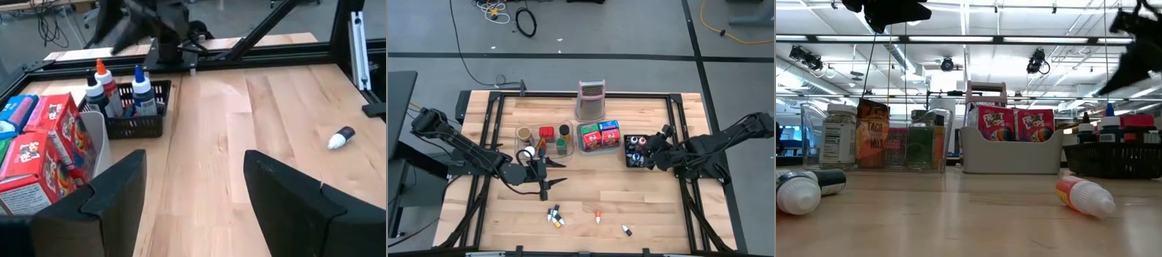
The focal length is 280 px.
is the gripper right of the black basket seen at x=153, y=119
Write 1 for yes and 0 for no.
1
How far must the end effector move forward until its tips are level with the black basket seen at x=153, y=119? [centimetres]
30.5
